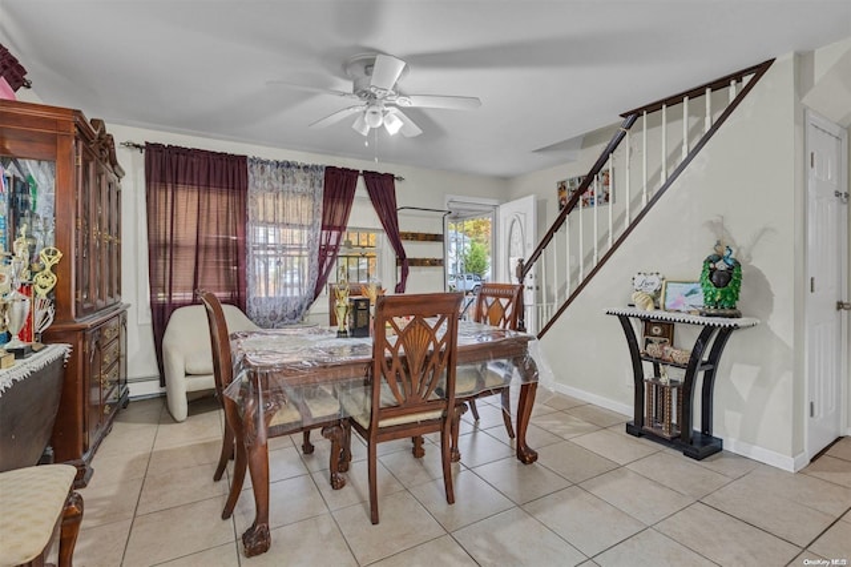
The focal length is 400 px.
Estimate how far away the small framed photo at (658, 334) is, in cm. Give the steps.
Edge pixels: (642, 332), (674, 332)
Physical size ≈ 22.4 cm
Size in pixels = 674 − 642 = 32 px
Distance from the camera = focal length × physical size ÷ size in pixels = 400 × 22.4 ÷ 32 = 280.0 cm
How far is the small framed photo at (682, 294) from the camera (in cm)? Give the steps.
Edge pixels: (661, 296), (703, 296)
Physical size ≈ 29.6 cm
Size in pixels = 703 − 661 = 42 px
Distance from the camera = focal length × physical size ÷ size in pixels = 400 × 29.6 ÷ 42 = 281.9 cm
